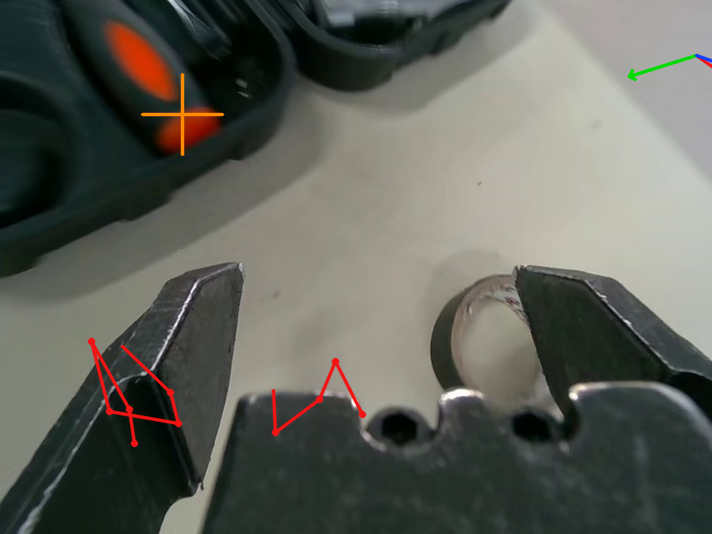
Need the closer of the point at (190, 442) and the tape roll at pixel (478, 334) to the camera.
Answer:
the point at (190, 442)
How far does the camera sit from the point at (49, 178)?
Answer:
14.3 centimetres
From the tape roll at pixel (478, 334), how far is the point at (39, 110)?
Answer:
17.9 centimetres
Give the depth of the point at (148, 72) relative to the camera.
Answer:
15.8 centimetres
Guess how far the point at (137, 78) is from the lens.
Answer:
15.6 centimetres
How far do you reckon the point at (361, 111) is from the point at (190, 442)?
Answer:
17.5 centimetres
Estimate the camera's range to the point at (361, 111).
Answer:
20.7 centimetres
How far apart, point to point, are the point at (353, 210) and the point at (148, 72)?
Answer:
9.3 centimetres
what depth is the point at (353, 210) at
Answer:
19.1 centimetres
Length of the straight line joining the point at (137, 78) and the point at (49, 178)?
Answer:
4.7 centimetres
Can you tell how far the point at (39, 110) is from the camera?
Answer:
14.6 centimetres
